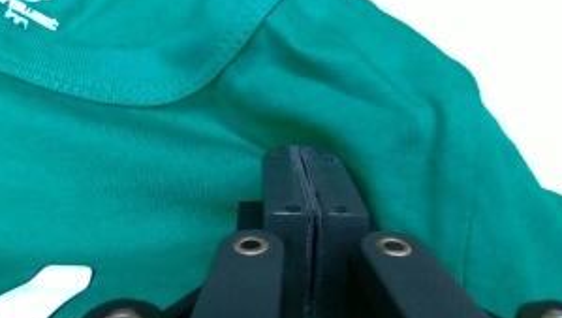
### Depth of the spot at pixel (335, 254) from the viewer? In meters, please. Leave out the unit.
0.078

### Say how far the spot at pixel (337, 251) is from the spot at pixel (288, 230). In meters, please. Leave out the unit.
0.010

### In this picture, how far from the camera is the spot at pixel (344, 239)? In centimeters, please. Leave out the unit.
7.8

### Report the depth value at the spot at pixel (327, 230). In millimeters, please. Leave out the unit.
77

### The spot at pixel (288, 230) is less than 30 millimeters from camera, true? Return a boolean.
false

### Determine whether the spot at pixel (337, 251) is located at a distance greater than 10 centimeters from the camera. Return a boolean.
false

